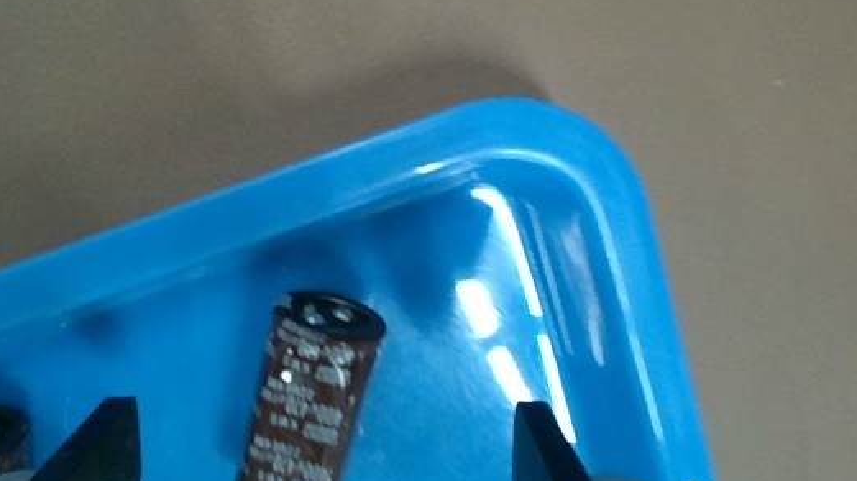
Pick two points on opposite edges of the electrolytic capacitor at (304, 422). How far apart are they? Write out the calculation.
True size ≈ 2.5 cm
Edges: (255, 409), (353, 435)
Size in pixels = √((353 - 255)² + (435 - 409)²) = 101 px
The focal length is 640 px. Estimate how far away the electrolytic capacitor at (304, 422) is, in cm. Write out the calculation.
Depth = focal length · true size / size in pixels = 640 · 2.5 / 101 = 15.8 cm
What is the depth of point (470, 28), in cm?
16.6
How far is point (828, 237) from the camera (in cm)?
18.7
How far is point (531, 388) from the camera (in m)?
0.188
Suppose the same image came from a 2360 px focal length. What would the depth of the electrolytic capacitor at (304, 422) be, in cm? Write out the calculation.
Depth = focal length · true size / size in pixels = 2360 · 2.5 / 101 = 58.4 cm
